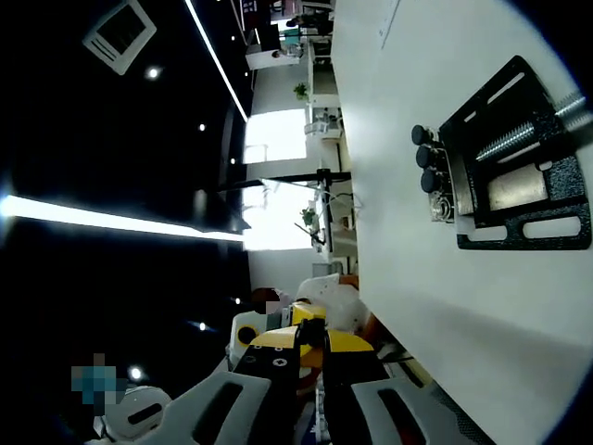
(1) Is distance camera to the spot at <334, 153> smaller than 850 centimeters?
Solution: Yes.
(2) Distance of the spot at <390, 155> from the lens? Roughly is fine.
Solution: About 32 centimeters.
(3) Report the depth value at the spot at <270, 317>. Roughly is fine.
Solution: About 23 centimeters.
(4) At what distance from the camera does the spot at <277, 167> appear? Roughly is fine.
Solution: About 426 centimeters.
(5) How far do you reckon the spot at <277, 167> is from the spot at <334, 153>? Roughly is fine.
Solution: About 135 centimeters.
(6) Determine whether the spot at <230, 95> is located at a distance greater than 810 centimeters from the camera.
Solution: No.
